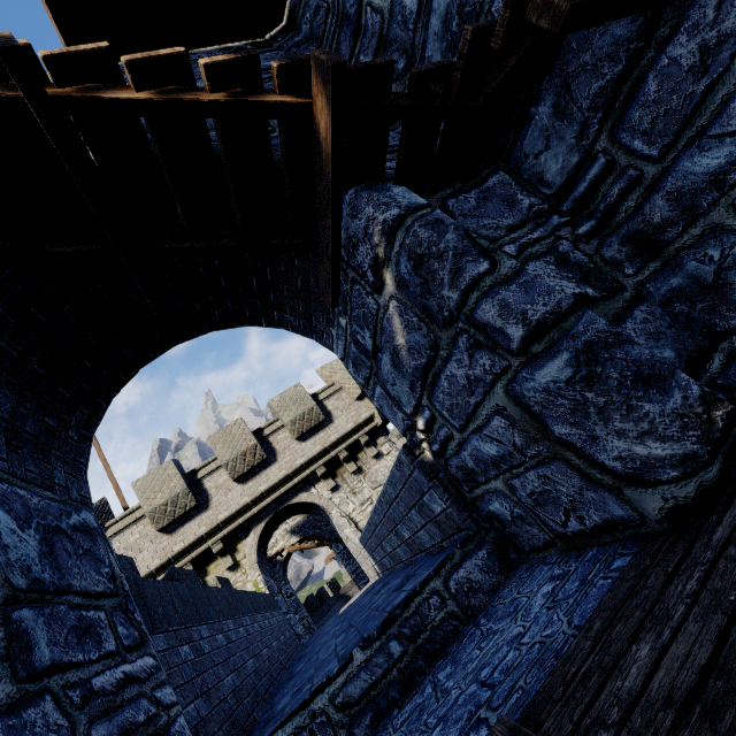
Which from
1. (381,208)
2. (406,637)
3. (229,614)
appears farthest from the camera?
(229,614)

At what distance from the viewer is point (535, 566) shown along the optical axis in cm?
298

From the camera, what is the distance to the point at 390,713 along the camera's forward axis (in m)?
2.71

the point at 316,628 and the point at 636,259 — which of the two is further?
the point at 316,628

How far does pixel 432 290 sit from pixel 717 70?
6.35ft

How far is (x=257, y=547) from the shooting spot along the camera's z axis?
39.7 ft

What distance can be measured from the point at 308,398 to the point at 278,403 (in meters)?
1.12

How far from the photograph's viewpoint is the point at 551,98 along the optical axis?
2.74 meters

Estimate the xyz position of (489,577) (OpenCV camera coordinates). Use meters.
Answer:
(1.07, 1.85, 3.24)

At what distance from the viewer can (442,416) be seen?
3150mm

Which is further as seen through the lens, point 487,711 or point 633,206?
point 633,206

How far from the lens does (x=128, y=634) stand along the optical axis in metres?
2.67

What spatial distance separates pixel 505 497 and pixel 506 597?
0.76 metres

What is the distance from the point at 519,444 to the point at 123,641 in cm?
307

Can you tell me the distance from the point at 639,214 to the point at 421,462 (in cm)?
273

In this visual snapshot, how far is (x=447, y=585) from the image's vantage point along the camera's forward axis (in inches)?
125

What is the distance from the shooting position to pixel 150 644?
287 cm

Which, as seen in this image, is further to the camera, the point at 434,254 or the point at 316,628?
the point at 316,628

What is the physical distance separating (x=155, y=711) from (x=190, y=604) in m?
2.06

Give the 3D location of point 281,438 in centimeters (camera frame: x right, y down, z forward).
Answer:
(-321, 262, 1362)

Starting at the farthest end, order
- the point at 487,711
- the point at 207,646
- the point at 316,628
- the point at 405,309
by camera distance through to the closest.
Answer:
the point at 316,628 > the point at 207,646 > the point at 405,309 > the point at 487,711

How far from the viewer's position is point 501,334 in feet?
6.98

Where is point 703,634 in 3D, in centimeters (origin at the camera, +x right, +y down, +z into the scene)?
(110, 88, 121)
